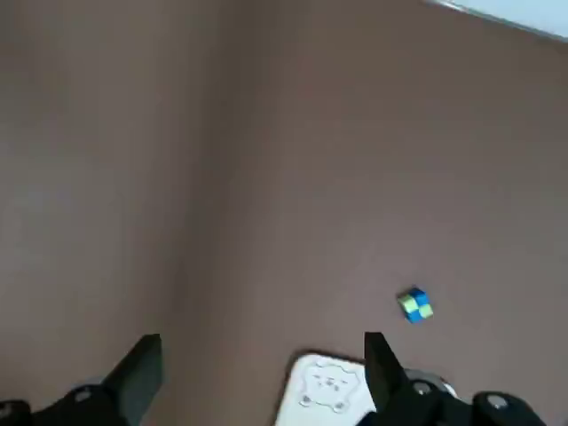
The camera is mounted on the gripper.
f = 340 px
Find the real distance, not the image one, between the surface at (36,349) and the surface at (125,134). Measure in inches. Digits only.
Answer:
14.5
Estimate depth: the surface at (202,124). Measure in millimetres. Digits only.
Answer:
525
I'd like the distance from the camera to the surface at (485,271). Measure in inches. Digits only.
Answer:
23.6
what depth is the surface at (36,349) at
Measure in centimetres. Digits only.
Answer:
54.1
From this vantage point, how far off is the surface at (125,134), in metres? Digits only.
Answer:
0.516
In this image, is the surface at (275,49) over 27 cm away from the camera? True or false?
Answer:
True.
